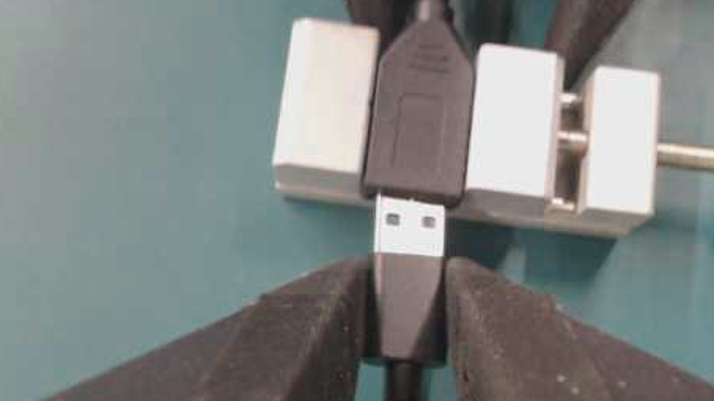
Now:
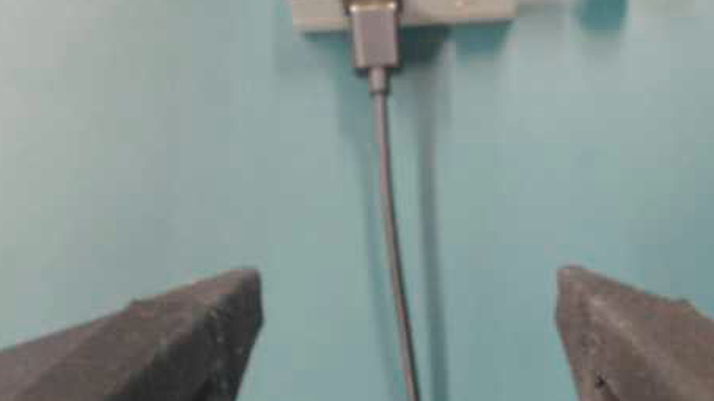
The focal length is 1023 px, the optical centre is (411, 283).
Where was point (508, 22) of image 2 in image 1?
[613, 241]
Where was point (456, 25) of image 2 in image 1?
[530, 230]
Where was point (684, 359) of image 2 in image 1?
on the gripper
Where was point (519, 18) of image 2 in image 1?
[631, 237]
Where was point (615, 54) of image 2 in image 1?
out of view
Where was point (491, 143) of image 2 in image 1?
out of view
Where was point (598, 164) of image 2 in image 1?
out of view
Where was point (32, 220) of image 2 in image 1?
out of view
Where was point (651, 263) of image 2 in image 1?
out of view
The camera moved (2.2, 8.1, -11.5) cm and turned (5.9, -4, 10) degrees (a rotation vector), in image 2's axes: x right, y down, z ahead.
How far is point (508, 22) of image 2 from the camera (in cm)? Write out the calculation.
Same point in image 1: (613, 241)
Lens distortion: small
With the camera's turn undone = (613, 241) rotated by (-5.9, 4, -10) degrees = (687, 305)
Disparity in y = 305 - 22 = 283 px
Pixels from centre = 305 - 283 = 22 px
Depth = (focal length * move down - pixels from centre * move ahead) / disparity = (1023 * 8.1 - 22 * (-11.5)) / 283 = (8286.3 - (-253)) / 283 = 8539.3 / 283 = 30.2 cm
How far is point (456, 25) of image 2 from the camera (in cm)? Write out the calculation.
Same point in image 1: (530, 230)
Lens distortion: small
With the camera's turn undone = (530, 230) rotated by (-5.9, 4, -10) degrees = (601, 309)
Disparity in y = 309 - 25 = 284 px
Pixels from centre = 309 - 283 = 26 px
Depth = (focal length * move down - pixels from centre * move ahead) / disparity = (1023 * 8.1 - 26 * (-11.5)) / 284 = (8286.3 - (-299)) / 284 = 8585.3 / 284 = 30.2 cm
